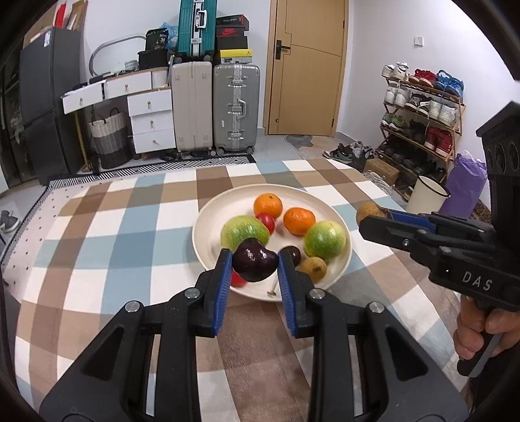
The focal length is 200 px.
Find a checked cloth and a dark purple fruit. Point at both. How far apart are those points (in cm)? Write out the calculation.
Checked cloth: pixel (118, 243), depth: about 22.9 cm
Dark purple fruit: pixel (255, 263), depth: about 11.1 cm
Gap across the image: about 19.3 cm
Depth gap = 22.9 - 11.1 = 11.8 cm
Distance = sqrt(gap across the image^2 + depth gap^2) = sqrt(19.3^2 + 11.8^2) = 22.6 cm
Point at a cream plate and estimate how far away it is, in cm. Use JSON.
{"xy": [237, 201], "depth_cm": 29.9}
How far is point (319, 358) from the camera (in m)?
0.046
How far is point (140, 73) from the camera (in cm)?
101.7
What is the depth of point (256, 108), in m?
1.400
